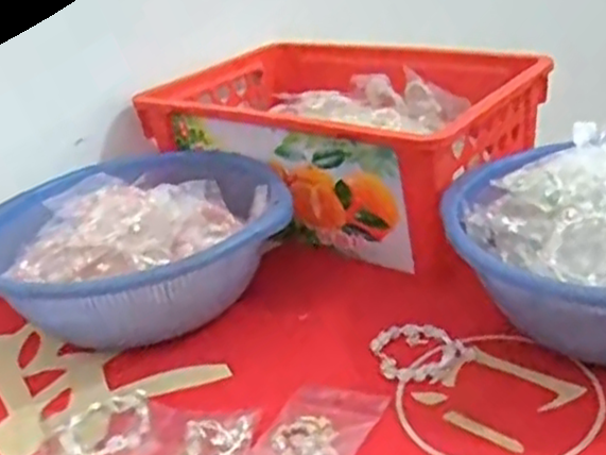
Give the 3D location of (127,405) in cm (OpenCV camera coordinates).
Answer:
(-12.7, 12.9, 55.3)

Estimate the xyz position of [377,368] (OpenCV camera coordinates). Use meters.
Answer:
(0.055, 0.104, 0.557)

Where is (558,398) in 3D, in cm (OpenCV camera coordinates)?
(17.4, 11.6, 50.7)

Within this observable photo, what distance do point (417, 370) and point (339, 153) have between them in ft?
0.670

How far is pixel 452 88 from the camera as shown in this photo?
77.6cm

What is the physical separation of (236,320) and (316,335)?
0.071 meters

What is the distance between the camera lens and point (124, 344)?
617mm

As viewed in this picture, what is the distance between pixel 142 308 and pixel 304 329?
13.4 centimetres

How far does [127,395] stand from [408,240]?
0.265 m

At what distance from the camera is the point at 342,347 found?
59.1 centimetres

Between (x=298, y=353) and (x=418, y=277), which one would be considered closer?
(x=298, y=353)

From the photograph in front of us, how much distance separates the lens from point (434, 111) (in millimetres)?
785

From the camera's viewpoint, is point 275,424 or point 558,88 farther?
point 558,88

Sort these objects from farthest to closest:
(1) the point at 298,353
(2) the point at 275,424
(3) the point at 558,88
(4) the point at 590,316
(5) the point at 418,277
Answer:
1. (3) the point at 558,88
2. (5) the point at 418,277
3. (1) the point at 298,353
4. (2) the point at 275,424
5. (4) the point at 590,316

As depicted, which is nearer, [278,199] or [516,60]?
[278,199]

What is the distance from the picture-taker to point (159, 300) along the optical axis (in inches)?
22.40

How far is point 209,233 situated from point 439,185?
0.635ft

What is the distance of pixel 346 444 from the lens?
0.494 m

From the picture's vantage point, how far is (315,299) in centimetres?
66.6

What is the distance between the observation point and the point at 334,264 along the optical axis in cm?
70.4

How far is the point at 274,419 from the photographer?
1.720ft

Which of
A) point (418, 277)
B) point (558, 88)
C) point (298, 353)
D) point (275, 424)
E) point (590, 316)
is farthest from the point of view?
point (558, 88)

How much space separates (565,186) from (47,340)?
1.442 feet
